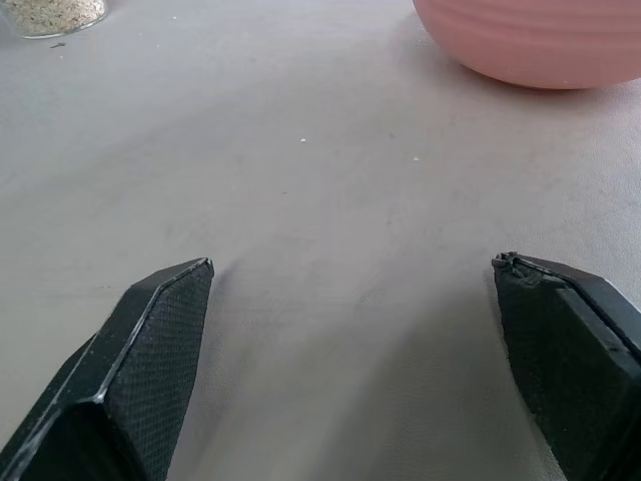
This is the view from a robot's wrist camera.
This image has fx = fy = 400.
[request] How far off is the spot at pixel (x=532, y=182) from whoever took this picture (inches)? Reply in plain English.
[reply] About 4.9 inches from the camera.
[request] distance from the spot at pixel (x=196, y=185) to the spot at pixel (x=300, y=92) (inches)? Reply in plain English.
[reply] approx 2.7 inches
[request] Give the 3D distance separating the spot at pixel (x=532, y=182) and the spot at pixel (x=616, y=19). Answer in inches. Reply in plain English.
[reply] Straight line: 2.2 inches.
[request] Tell me how far into the scene the spot at pixel (x=300, y=92) sits, measured from the camera. Answer in inches. Reply in plain English.
[reply] It's about 6.8 inches away.
